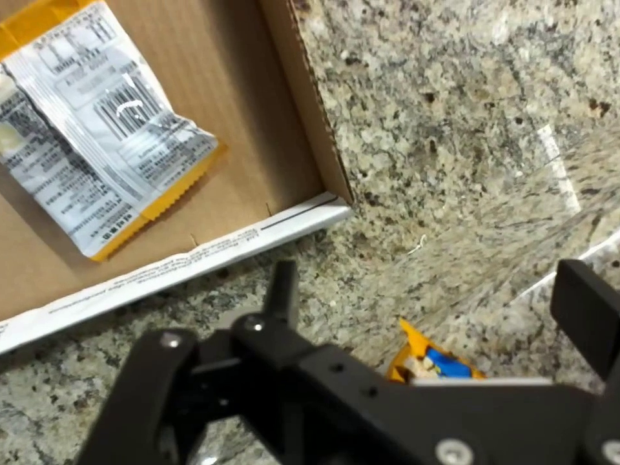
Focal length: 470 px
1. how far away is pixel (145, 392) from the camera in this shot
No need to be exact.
4 in.
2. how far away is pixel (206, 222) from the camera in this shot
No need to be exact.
11 in.
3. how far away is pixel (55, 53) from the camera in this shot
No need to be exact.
9 in.
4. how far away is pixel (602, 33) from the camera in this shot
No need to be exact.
12 in.
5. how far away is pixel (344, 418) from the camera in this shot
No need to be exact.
3 in.
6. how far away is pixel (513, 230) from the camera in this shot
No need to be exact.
10 in.
